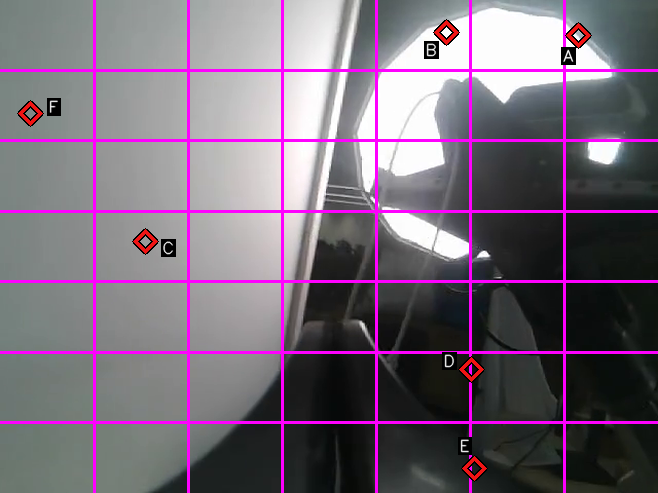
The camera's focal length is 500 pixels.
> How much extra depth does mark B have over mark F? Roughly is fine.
The gap is 4 feet.
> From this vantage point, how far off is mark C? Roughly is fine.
3 feet, roughly.
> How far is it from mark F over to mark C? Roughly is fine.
Close to 1 foot.
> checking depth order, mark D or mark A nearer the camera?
That would be mark A.
